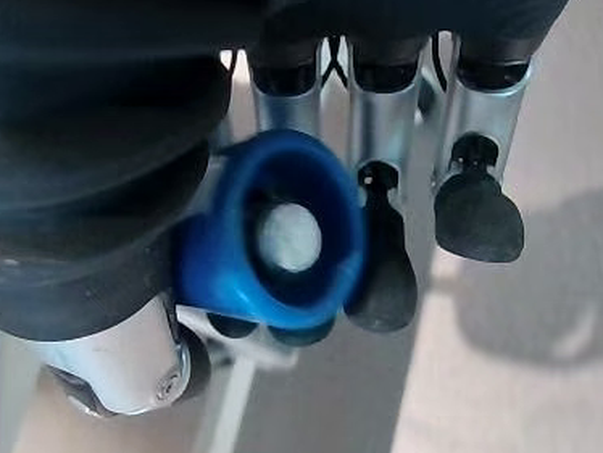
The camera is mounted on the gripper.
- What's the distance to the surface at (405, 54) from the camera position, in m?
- It's about 0.139 meters away.
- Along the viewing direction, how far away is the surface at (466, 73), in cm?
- It's about 13.1 centimeters away.
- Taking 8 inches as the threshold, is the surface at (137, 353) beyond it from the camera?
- No.
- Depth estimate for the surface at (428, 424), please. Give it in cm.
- Estimated at 58.3 centimeters.
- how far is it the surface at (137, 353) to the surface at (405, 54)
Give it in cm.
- approx 10.0 centimeters
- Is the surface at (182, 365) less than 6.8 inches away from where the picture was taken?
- Yes.
